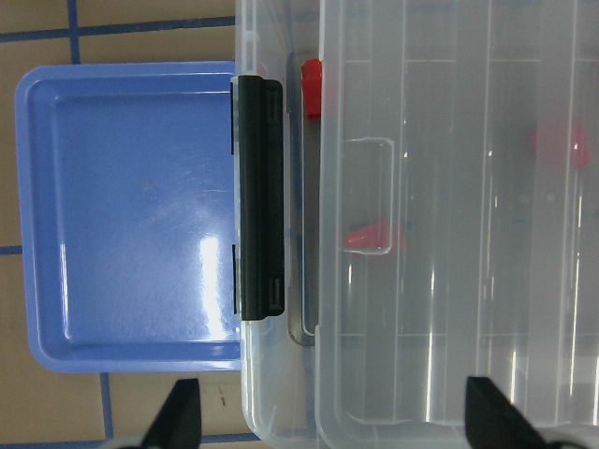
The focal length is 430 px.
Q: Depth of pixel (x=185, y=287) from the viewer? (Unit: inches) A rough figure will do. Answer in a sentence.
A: The estimated depth of pixel (x=185, y=287) from the camera is 20 inches.
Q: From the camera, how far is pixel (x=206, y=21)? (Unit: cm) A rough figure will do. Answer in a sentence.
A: The camera sees pixel (x=206, y=21) at a depth of 48 centimeters.
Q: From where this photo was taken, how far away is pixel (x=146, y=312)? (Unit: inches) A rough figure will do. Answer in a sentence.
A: Relative to the camera, pixel (x=146, y=312) sits at a depth of 20 inches.
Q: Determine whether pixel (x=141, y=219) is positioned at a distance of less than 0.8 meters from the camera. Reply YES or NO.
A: YES
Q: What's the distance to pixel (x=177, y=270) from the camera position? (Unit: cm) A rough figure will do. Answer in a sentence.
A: Relative to the camera, pixel (x=177, y=270) sits at a depth of 49 centimeters.
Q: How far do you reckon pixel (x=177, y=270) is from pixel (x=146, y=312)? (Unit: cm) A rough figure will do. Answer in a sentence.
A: As the crow flies, pixel (x=177, y=270) to pixel (x=146, y=312) is 6 centimeters.
